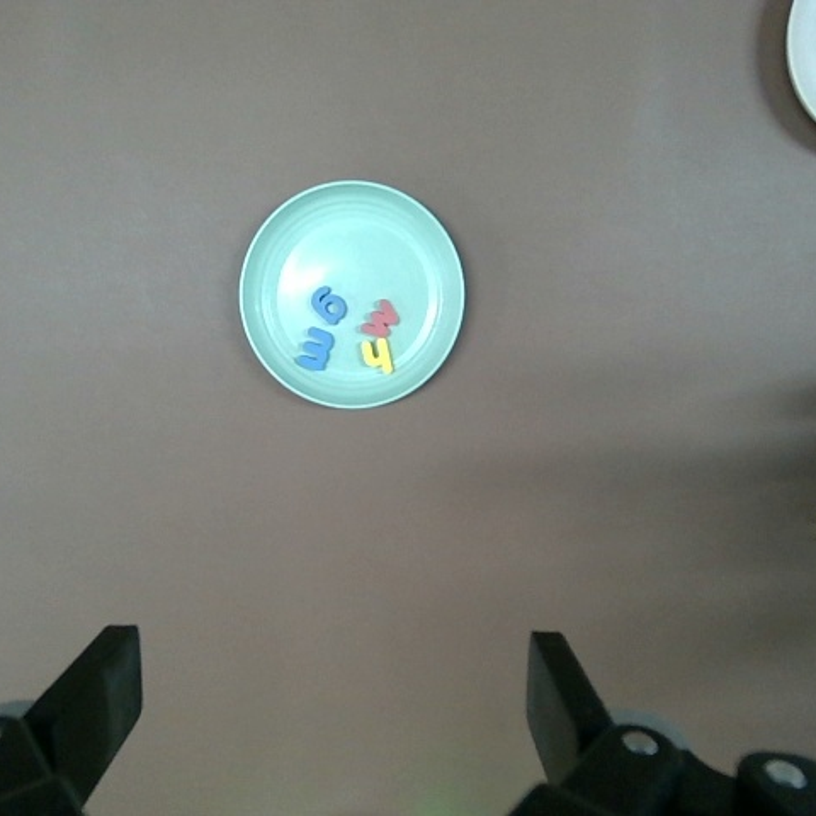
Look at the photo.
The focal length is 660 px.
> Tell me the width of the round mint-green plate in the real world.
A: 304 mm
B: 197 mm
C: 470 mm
B
